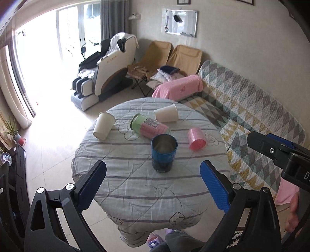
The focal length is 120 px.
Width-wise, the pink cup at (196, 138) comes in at 2.3 in.
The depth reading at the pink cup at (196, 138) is 14.6 in.
